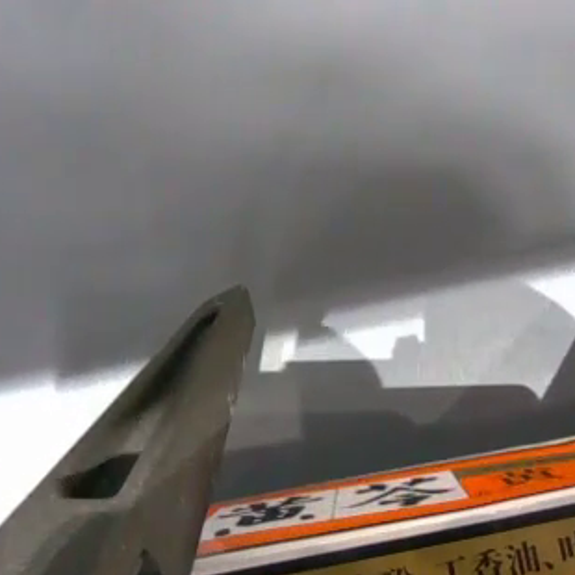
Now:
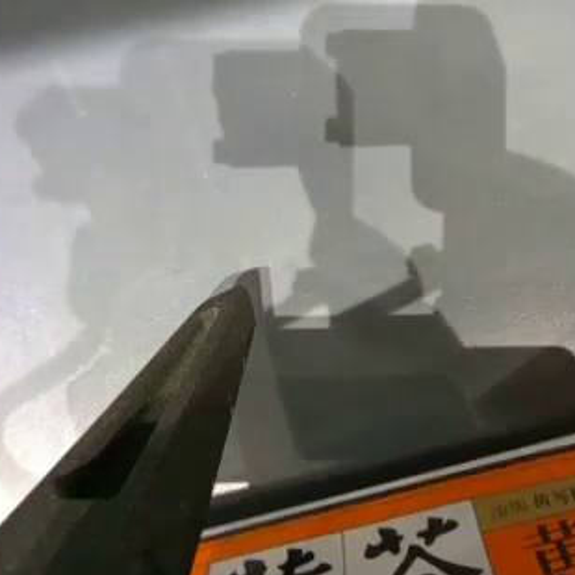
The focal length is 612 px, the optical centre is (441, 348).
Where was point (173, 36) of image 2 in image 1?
[58, 388]
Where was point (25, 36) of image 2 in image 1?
out of view
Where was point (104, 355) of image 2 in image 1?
out of view
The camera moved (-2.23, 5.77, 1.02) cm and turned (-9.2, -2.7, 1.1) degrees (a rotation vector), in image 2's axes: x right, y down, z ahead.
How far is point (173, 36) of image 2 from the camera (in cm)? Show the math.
Match in image 1: (58, 388)
Lens distortion: small
Corrected for the turn = (58, 388) rotated by (9.2, 2.7, -1.1) degrees = (96, 297)
Disparity in y = 297 - 36 = 261 px
Pixels from centre = 297 - 348 = -51 px
Depth = (focal length × move down - pixels from centre × move ahead) / disparity = (612 × 5.77 - (-51) × 1.02) / 261 = (3531.24 - (-52.02)) / 261 = 3583.26 / 261 = 13.7 cm
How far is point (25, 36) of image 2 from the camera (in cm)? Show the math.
Match in image 1: out of view, so can't triangulate
Estimated depth ≈ 13.4 cm
